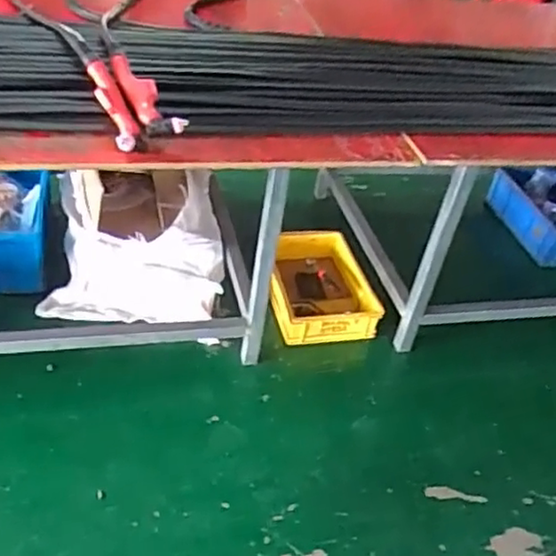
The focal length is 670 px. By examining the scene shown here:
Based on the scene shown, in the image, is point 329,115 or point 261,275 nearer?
point 329,115

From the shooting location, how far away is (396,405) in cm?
184.6

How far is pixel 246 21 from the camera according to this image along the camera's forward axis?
6.000ft

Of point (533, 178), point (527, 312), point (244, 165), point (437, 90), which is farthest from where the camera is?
point (533, 178)

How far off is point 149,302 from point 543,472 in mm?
1161

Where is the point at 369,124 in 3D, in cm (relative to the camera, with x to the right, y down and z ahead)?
(19.9, -33.2, 143.9)

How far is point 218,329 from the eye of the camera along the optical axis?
1.795 m

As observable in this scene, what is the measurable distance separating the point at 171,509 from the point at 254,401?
1.257ft

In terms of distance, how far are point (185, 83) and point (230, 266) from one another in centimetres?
78.0

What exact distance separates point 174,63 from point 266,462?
0.983 metres

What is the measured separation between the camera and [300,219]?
8.667ft

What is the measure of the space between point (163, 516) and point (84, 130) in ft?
2.890

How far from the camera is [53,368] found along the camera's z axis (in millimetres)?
1789

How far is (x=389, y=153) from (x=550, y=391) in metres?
0.973

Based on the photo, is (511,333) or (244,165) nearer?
(244,165)

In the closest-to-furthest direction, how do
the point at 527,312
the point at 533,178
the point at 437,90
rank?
the point at 437,90, the point at 527,312, the point at 533,178

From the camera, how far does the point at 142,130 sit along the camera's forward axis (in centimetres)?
126.3

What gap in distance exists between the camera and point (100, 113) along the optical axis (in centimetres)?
130.7

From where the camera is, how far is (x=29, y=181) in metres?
2.165

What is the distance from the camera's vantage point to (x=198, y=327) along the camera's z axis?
5.870 ft

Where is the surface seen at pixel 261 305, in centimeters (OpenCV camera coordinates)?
(-4.5, 7.3, 179.0)

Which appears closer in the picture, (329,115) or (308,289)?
(329,115)

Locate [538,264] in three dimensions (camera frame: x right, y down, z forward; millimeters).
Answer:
(942, -50, 2424)
